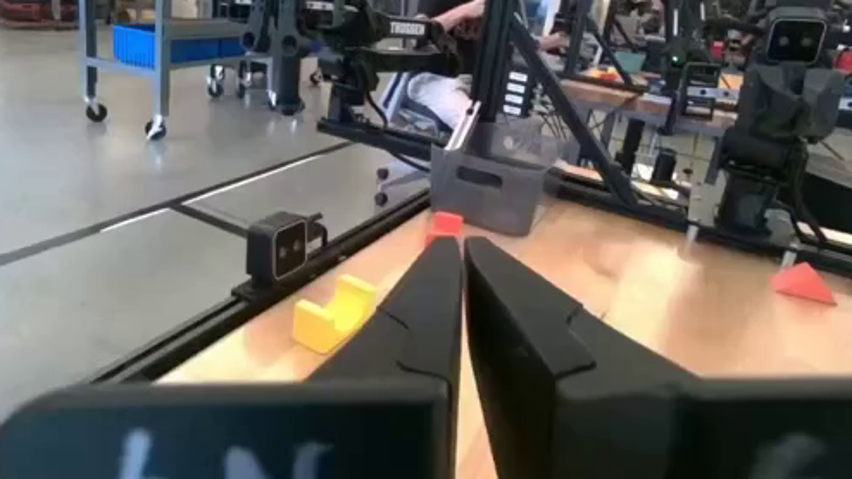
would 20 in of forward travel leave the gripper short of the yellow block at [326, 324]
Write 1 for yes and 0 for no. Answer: 0
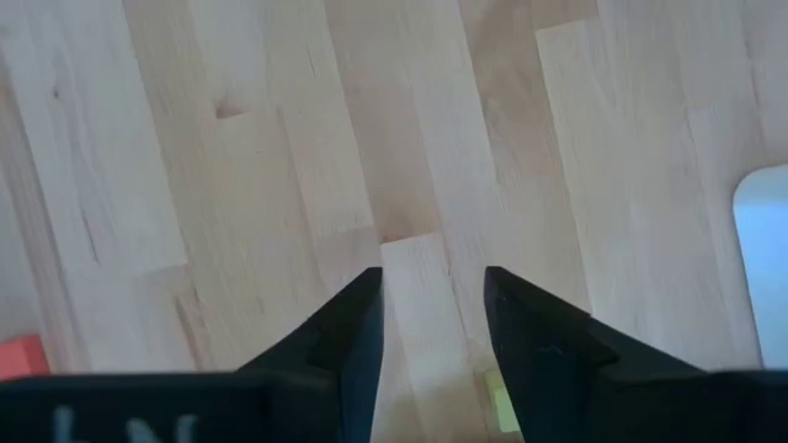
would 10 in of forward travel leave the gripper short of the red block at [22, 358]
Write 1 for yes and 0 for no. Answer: 0
